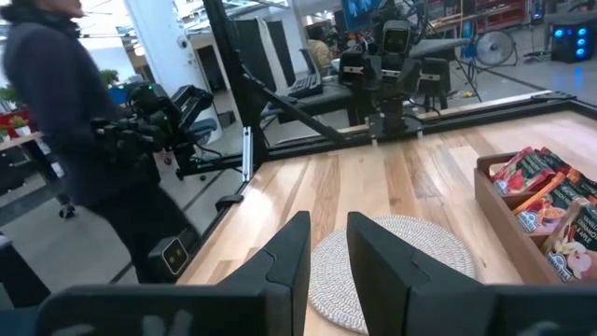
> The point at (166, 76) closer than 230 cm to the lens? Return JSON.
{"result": false}
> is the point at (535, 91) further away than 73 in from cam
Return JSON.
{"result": true}
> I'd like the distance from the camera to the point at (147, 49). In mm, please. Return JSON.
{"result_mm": 3625}
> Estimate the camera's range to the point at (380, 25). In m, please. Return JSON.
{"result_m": 0.569}
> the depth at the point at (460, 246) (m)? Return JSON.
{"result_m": 0.361}
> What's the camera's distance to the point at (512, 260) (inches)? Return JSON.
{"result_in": 12.9}
